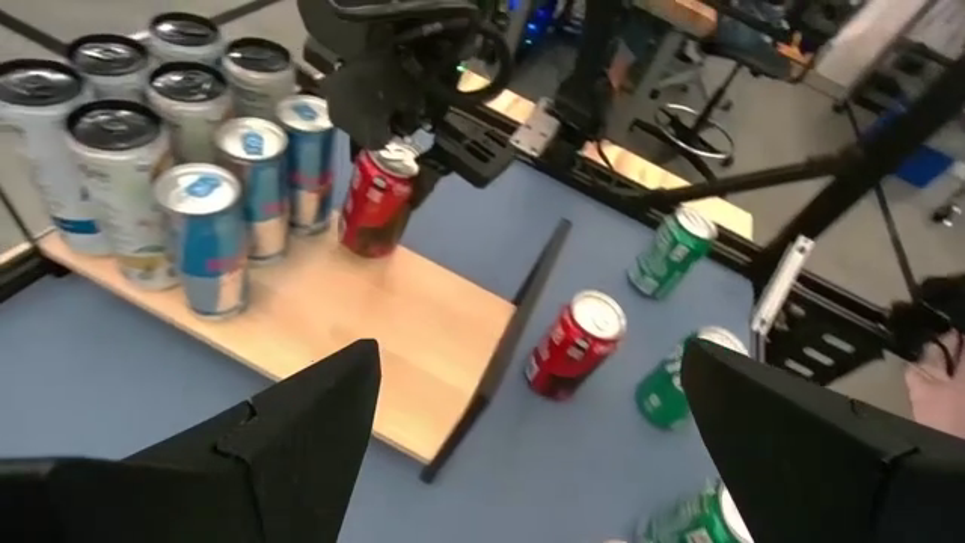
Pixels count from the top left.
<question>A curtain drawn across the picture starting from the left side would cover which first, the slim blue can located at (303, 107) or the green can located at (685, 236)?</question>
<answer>the slim blue can</answer>
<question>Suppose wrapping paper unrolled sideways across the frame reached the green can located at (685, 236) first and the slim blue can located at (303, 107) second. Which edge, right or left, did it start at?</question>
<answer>right</answer>
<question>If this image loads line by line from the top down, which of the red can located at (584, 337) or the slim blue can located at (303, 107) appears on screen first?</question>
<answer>the slim blue can</answer>
